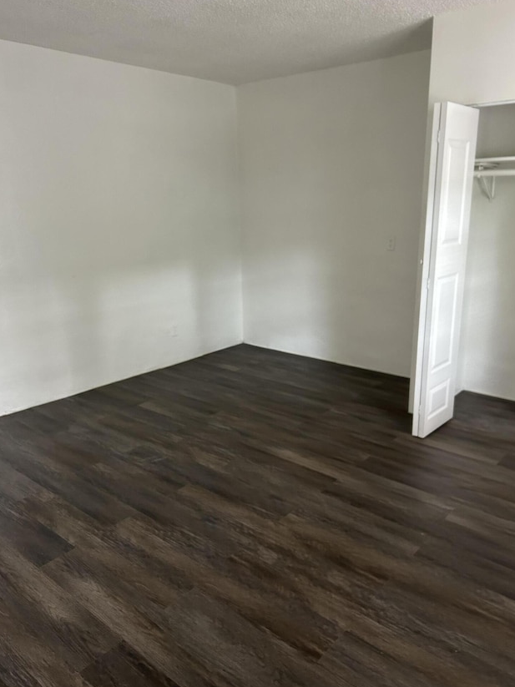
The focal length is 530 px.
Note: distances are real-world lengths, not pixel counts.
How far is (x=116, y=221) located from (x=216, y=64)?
1541 mm

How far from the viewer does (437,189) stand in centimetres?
312

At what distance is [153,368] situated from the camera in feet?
16.6

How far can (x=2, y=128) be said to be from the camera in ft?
12.2

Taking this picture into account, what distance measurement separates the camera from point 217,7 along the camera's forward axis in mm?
3000

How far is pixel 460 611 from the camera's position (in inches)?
81.4

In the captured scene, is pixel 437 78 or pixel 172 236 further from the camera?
pixel 172 236

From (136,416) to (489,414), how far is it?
8.56 ft

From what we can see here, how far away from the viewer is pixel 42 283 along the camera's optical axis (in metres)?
4.11

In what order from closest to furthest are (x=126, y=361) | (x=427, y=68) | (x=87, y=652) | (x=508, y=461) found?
1. (x=87, y=652)
2. (x=508, y=461)
3. (x=427, y=68)
4. (x=126, y=361)

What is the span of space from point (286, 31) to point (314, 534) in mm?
3112

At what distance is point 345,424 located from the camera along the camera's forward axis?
12.3 feet

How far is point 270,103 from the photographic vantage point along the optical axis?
5069 mm

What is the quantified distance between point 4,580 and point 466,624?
1.90 metres

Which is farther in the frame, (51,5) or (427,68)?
(427,68)

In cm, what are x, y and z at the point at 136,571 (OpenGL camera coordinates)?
(-53, -100, -232)

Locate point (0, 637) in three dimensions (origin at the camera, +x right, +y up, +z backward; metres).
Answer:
(-0.96, -1.10, -1.97)

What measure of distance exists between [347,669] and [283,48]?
3.91 meters

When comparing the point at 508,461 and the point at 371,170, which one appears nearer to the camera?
the point at 508,461

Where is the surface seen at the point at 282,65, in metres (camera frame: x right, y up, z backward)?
(0.21, 2.33, -4.44)

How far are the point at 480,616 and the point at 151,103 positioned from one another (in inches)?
175

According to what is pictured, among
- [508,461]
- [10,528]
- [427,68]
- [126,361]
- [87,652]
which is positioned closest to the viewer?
[87,652]

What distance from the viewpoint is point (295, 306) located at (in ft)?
17.6
